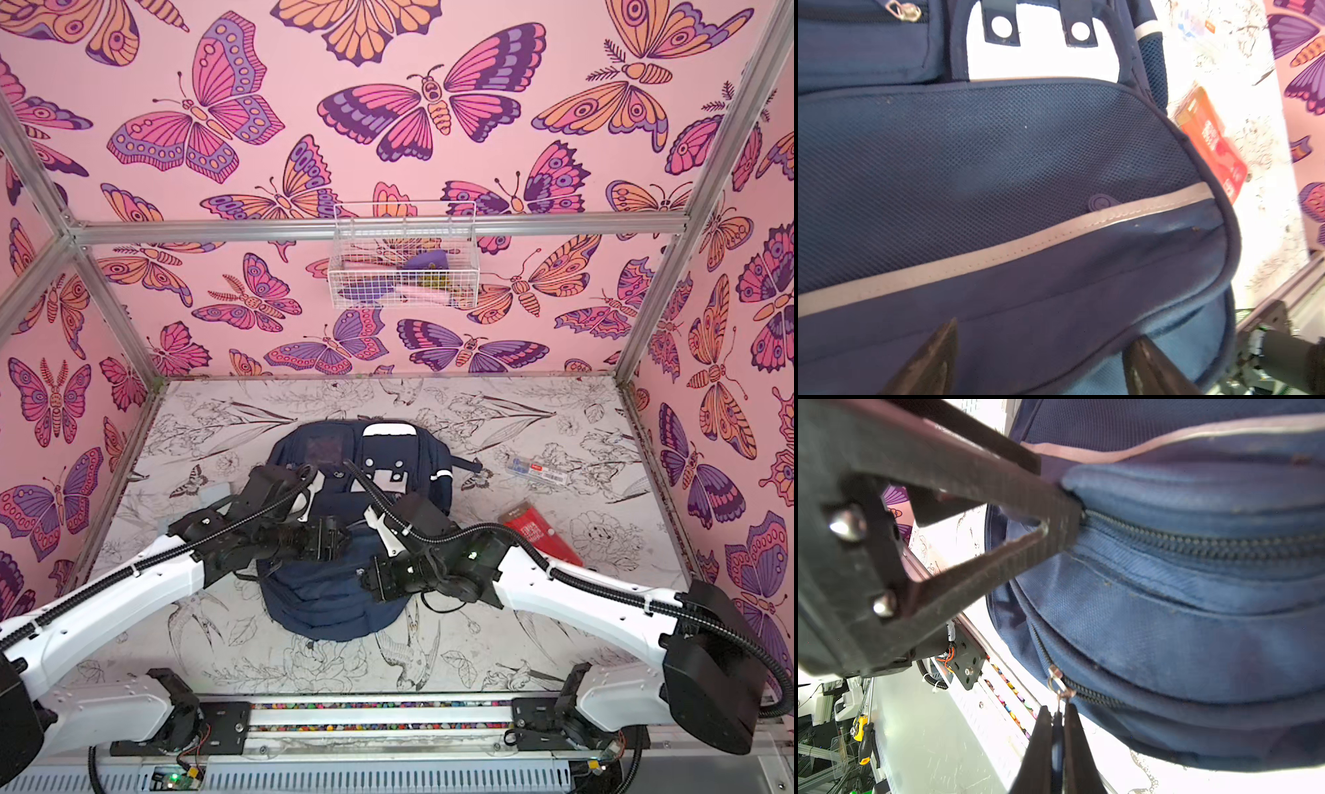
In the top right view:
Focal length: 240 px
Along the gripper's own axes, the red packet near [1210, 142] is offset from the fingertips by 10.2 inches right, 0.2 inches up and 11.2 inches forward.
